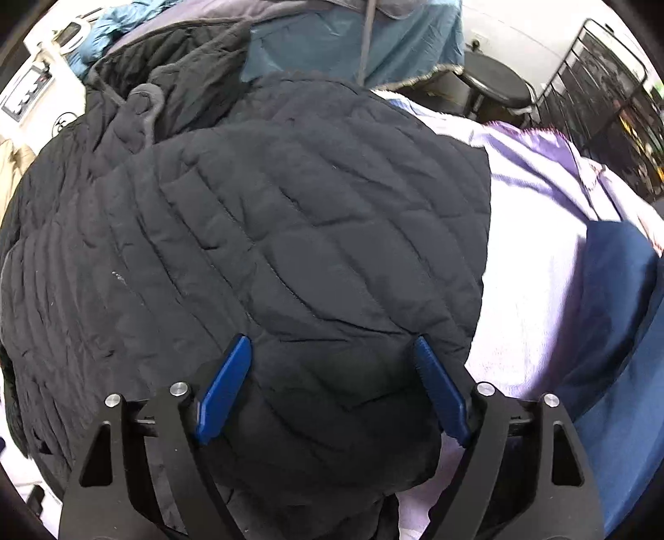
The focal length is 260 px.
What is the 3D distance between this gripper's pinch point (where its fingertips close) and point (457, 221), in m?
0.10

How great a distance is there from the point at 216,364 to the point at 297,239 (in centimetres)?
7.0

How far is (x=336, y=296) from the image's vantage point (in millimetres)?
117

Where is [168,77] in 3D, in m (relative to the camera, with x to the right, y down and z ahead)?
(-0.134, -0.158, 0.134)

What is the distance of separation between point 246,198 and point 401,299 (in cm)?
9.6

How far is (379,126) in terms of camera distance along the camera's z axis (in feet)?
0.47

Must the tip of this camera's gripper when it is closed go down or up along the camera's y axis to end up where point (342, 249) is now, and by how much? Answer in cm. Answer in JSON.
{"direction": "up", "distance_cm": 4.6}

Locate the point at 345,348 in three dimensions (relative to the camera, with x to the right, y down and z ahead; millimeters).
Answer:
(8, 37, 113)

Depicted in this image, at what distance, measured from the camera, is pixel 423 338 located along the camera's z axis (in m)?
0.10

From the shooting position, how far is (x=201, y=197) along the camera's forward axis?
5.29 inches

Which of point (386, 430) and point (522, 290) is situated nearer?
point (386, 430)

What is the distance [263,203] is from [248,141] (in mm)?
52

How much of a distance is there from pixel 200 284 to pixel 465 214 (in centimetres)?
15.3

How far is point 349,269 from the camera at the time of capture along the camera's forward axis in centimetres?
12.1

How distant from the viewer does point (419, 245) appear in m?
0.12

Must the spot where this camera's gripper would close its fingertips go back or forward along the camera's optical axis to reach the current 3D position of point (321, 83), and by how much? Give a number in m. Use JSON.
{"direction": "forward", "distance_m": 0.041}

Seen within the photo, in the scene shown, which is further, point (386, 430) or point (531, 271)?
point (531, 271)

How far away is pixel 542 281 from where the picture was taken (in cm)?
13.5

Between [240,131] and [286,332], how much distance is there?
0.13 meters

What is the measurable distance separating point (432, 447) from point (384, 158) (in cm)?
16.1

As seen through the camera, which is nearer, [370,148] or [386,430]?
[386,430]

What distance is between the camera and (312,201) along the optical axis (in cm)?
12.9

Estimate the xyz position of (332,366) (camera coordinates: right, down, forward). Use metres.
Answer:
(0.001, 0.045, 0.110)

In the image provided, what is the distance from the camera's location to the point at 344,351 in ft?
0.37

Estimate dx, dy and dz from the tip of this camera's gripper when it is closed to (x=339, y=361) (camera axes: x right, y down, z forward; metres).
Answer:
(0.004, 0.006, -0.018)
